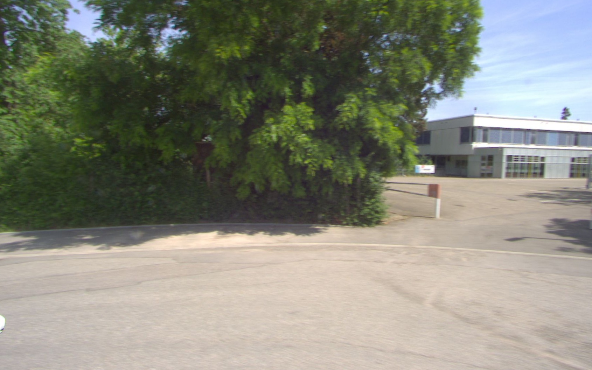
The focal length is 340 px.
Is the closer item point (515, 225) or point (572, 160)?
point (515, 225)

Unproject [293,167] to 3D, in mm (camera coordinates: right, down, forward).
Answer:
(-55, -487, 9750)

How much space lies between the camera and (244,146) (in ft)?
32.1

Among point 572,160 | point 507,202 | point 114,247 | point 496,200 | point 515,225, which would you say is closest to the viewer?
point 114,247

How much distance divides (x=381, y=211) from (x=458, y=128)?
43603 millimetres

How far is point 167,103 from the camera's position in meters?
12.0

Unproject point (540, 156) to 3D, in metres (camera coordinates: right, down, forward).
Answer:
(30.27, -3.32, 41.44)

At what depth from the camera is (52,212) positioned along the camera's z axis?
9497mm

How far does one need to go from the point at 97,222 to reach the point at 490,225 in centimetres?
1081

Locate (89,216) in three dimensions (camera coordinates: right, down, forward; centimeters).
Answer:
(-568, 84, 967)

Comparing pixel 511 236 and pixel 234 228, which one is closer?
pixel 511 236

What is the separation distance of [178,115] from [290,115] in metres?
3.60

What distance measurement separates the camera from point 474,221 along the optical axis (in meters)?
9.99

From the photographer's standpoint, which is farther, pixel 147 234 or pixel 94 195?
pixel 94 195

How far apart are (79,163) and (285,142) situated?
224 inches

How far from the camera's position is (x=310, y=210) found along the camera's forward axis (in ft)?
31.7

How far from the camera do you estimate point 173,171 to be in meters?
9.99

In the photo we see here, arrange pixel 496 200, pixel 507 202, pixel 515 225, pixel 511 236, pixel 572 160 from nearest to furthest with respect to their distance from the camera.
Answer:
1. pixel 511 236
2. pixel 515 225
3. pixel 507 202
4. pixel 496 200
5. pixel 572 160

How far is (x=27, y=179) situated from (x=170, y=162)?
12.0 feet

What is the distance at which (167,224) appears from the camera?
9866 mm

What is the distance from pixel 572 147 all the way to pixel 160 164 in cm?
5973

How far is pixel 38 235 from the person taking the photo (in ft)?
28.4

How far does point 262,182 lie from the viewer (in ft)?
31.8
